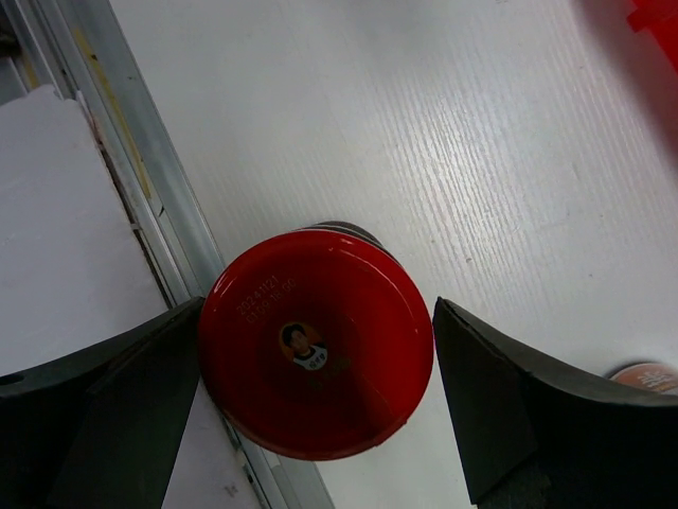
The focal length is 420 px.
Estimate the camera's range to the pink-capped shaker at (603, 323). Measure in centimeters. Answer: I don't see a pink-capped shaker.
